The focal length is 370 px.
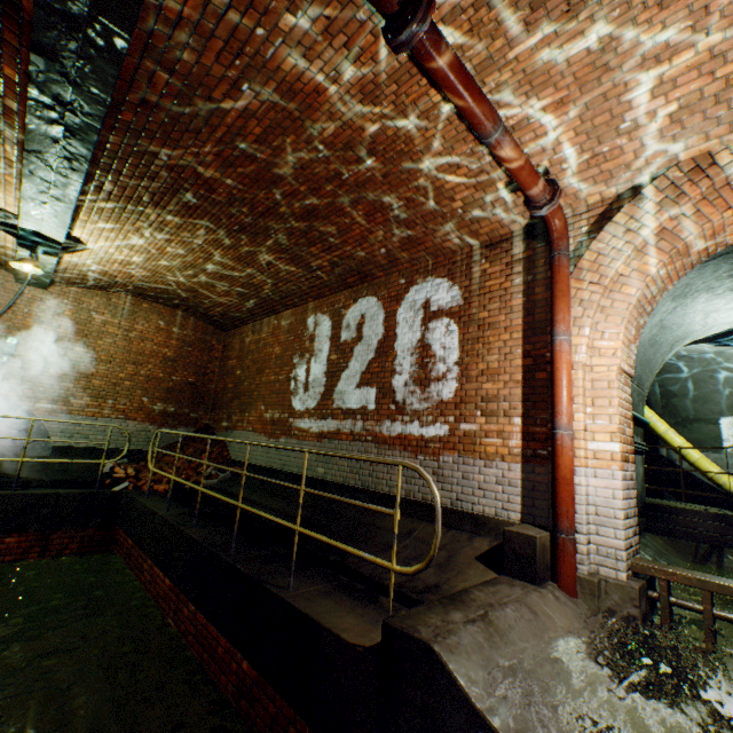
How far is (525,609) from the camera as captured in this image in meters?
2.94

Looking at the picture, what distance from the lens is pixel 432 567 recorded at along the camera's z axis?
13.0 ft

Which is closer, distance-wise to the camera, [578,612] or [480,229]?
[578,612]

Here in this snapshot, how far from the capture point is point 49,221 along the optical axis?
5629 millimetres

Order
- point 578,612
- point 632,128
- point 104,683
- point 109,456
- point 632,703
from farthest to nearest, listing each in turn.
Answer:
1. point 109,456
2. point 104,683
3. point 632,128
4. point 578,612
5. point 632,703

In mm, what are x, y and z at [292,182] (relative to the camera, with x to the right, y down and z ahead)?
(-1000, -2488, 4961)

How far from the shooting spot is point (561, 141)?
380cm

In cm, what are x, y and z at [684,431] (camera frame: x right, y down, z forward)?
(948, 193, 1093)

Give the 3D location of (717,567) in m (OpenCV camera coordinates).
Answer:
(5.50, 3.15, 5.75)

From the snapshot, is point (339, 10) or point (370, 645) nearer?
point (370, 645)

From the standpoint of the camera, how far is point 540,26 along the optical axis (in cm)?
291

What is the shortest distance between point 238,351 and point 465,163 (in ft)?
27.1

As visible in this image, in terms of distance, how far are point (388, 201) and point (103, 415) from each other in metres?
8.97

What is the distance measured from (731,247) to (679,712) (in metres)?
5.76

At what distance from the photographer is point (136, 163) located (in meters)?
4.52

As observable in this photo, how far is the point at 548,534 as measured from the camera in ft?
12.0

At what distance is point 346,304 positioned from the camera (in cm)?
743

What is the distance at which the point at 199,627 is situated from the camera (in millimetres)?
4418

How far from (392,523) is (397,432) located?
135 centimetres

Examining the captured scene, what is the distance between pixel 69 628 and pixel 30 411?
15.1ft

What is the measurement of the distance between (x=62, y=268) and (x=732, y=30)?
34.6ft

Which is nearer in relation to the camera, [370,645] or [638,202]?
[370,645]

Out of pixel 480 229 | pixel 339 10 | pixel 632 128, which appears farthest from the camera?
pixel 480 229
